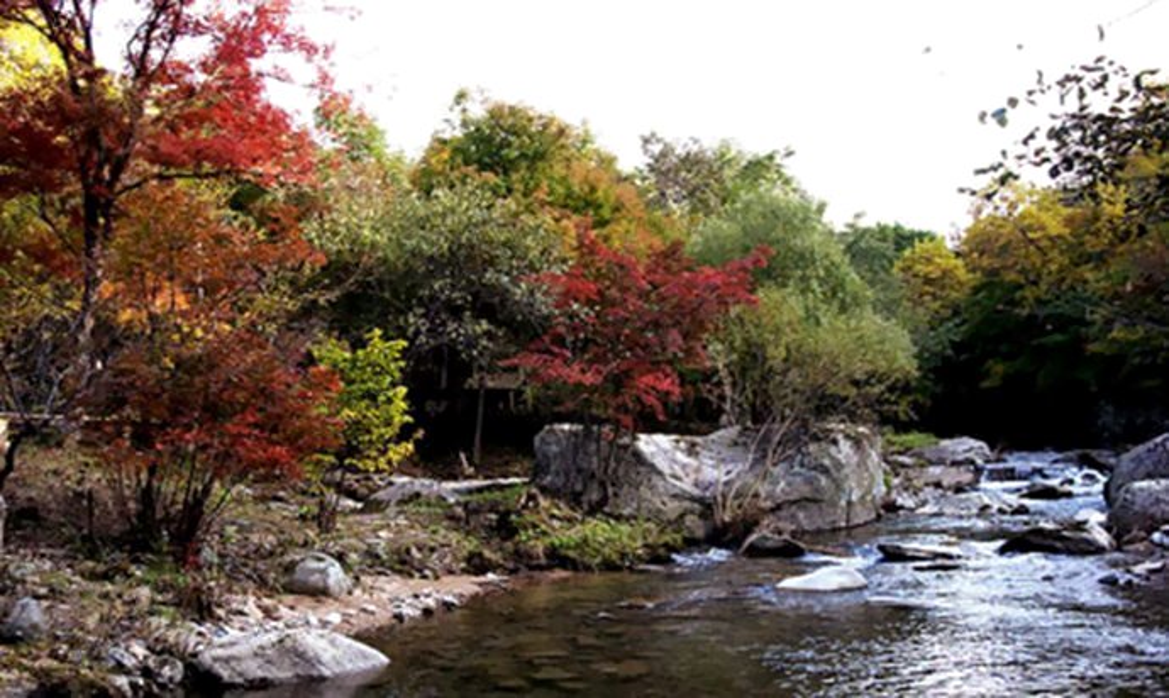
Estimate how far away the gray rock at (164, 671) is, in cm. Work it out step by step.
Edge pixels: (145, 669), (184, 669)
True span ≈ 26.6 cm
Span in pixels = 184 - 145 = 39 px
Focal length ≈ 1030 px
Depth = focal length * true span / span in pixels = 1030 * 26.6 / 39 = 702.5 cm
